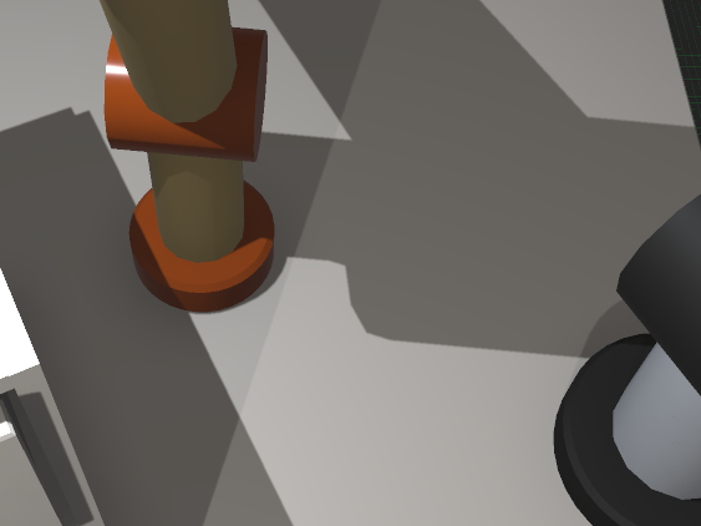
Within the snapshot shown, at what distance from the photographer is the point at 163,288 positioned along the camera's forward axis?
743 mm

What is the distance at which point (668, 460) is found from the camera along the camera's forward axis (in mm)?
651

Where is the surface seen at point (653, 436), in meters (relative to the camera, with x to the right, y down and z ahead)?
(0.172, 0.098, 0.647)

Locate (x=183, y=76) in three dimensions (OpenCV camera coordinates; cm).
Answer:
(-8.0, -8.9, 54.1)

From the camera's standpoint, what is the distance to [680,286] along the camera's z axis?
1.786 ft

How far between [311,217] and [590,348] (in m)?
0.213

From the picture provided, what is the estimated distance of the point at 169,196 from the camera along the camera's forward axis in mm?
681

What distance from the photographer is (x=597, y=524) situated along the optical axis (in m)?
0.698

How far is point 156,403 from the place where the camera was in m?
0.729

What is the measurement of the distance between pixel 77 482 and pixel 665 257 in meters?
0.303

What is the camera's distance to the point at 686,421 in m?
0.611

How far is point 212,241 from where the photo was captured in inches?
28.45

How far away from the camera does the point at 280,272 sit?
2.571ft

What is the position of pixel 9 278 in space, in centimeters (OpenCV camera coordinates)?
(-23.1, 1.1, 76.7)

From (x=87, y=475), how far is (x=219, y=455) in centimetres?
8.2
